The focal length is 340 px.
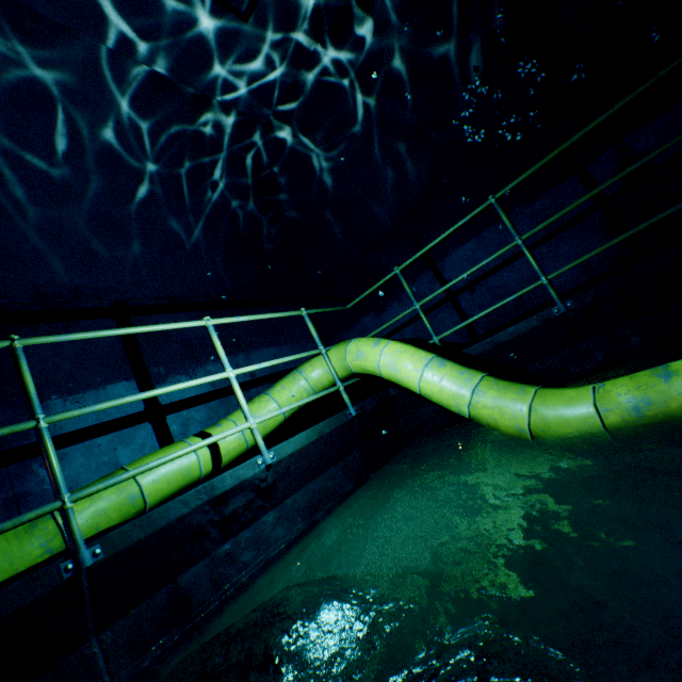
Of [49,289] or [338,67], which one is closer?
[49,289]

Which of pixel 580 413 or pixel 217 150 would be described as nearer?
pixel 580 413

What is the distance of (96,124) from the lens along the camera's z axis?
3410 mm

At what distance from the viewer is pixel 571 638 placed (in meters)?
1.00

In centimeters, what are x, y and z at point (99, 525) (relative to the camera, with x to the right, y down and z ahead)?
(-169, 129, 239)

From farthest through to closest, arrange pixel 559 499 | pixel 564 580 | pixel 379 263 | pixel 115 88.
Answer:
pixel 379 263
pixel 115 88
pixel 559 499
pixel 564 580

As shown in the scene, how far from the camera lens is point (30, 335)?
125 inches

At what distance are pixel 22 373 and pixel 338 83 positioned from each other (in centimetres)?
459

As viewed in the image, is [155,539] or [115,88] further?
[115,88]

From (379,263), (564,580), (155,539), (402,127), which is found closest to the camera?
(564,580)

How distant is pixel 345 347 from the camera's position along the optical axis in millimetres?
3783

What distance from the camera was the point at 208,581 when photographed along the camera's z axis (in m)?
2.30

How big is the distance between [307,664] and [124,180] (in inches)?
179

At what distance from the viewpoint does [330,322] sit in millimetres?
6613

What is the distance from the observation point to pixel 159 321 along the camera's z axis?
13.5 feet

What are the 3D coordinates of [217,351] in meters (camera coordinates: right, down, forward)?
(-1.05, 0.09, 2.90)

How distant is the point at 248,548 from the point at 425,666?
1924 millimetres

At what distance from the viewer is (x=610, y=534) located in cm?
131

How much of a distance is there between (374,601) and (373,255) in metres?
5.06

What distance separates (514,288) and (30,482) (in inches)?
221

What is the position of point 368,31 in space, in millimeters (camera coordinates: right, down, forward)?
(315, -3585, 3949)

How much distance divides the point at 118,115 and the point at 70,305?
6.58 ft

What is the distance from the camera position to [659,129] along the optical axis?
3.67 m
